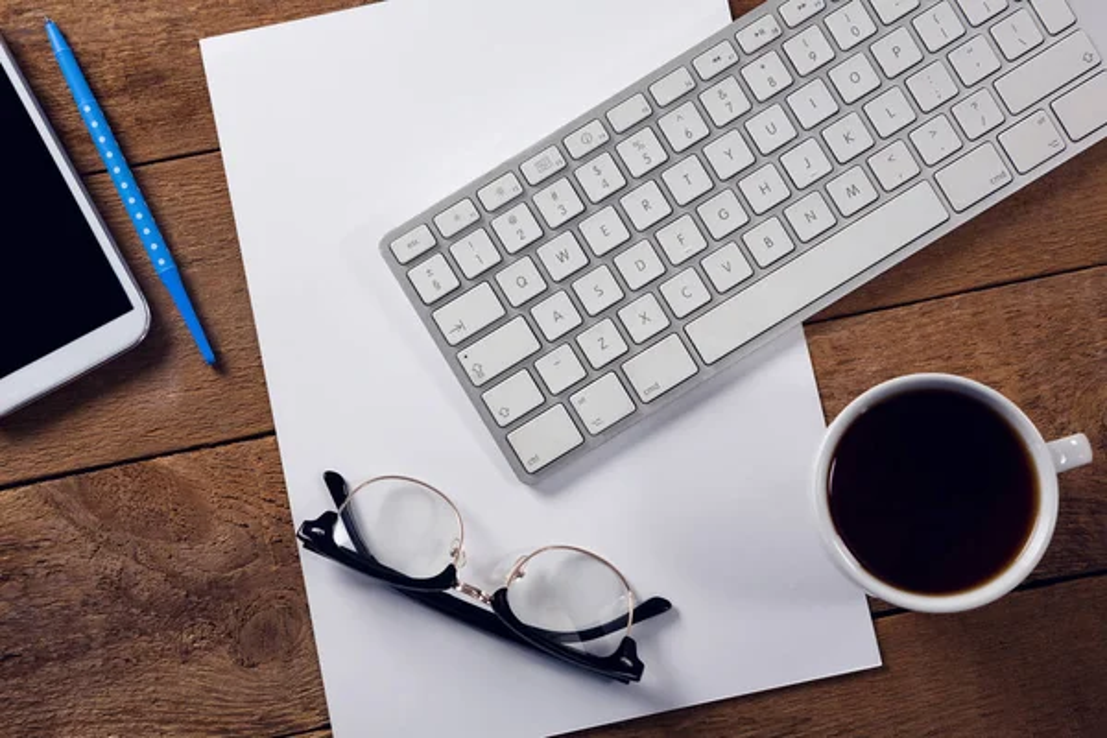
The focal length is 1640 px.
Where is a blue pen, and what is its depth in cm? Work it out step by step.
Location: (128, 189)
Endpoints: (47, 19), (213, 362)
Size in the image = √((213 - 47)² + (362 - 19)²) = 381 px
Actual size ≈ 15.1 cm
Distance = focal length · actual size / size in the image = 1640 · 15.1 / 381 = 65.0 cm
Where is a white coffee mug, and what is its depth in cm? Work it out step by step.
Location: (1045, 486)
Endpoints: (816, 511), (1089, 460)
Size in the image = √((1089 - 816)² + (511 - 460)²) = 278 px
Actual size ≈ 10.0 cm
Distance = focal length · actual size / size in the image = 1640 · 10.0 / 278 = 59.0 cm
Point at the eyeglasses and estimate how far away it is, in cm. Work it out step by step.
Location: (526, 598)
Endpoints: (323, 513), (637, 650)
Size in the image = √((637 - 323)² + (650 - 513)²) = 343 px
Actual size ≈ 13.6 cm
Distance = focal length · actual size / size in the image = 1640 · 13.6 / 343 = 65.0 cm
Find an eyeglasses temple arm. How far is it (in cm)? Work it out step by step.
Location: (609, 626)
Endpoints: (543, 637), (672, 606)
Size in the image = √((672 - 543)² + (637 - 606)²) = 133 px
Actual size ≈ 5.2 cm
Distance = focal length · actual size / size in the image = 1640 · 5.2 / 133 = 64.1 cm
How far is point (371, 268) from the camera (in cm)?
65.1
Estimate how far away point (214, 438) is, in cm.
65.2
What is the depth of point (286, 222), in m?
0.651
